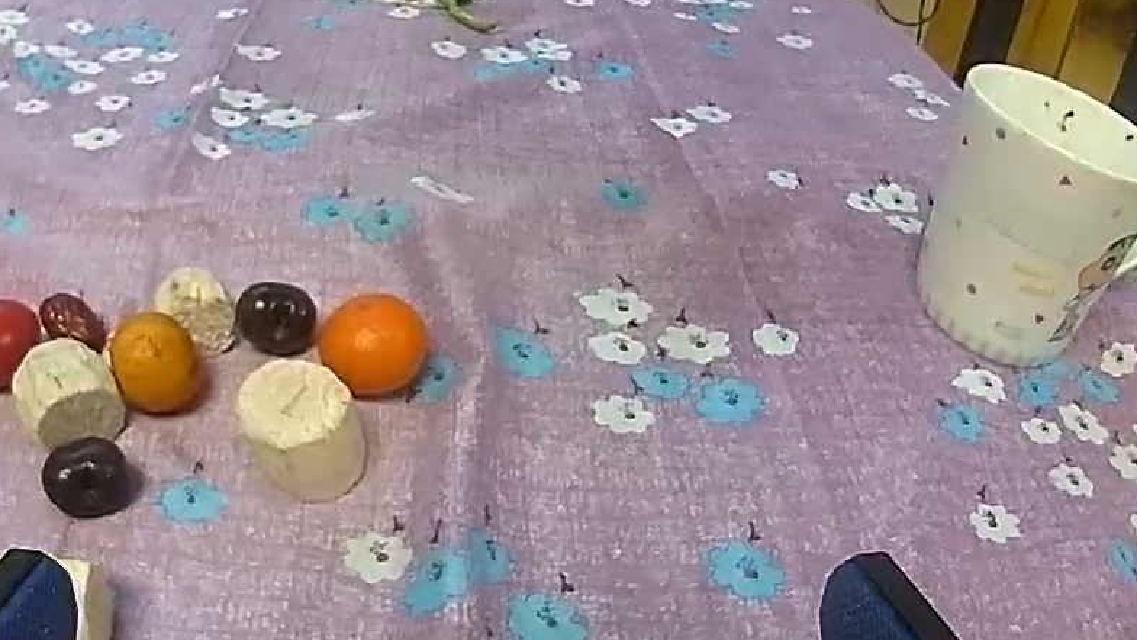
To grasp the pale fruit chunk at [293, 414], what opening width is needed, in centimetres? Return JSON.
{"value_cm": 3.2}
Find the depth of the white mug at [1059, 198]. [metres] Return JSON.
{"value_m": 0.275}
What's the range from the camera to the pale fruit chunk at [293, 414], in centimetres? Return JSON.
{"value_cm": 25.1}
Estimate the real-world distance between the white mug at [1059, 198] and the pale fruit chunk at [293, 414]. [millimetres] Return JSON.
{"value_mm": 283}
